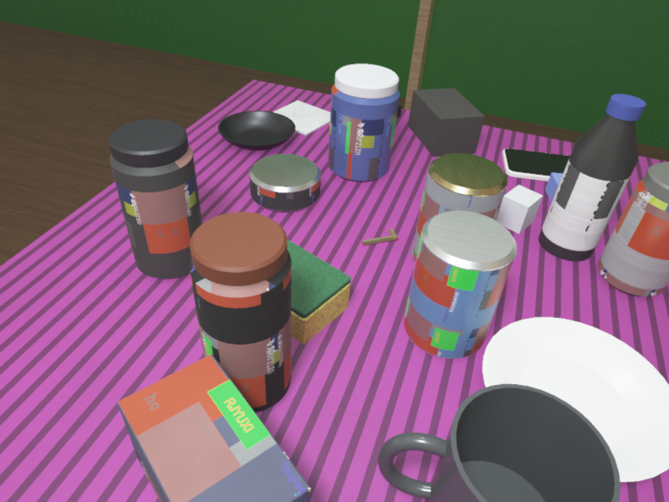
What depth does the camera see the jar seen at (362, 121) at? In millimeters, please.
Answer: 598
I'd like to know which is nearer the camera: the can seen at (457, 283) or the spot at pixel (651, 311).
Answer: can seen at (457, 283)
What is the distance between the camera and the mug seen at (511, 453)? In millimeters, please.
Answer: 352
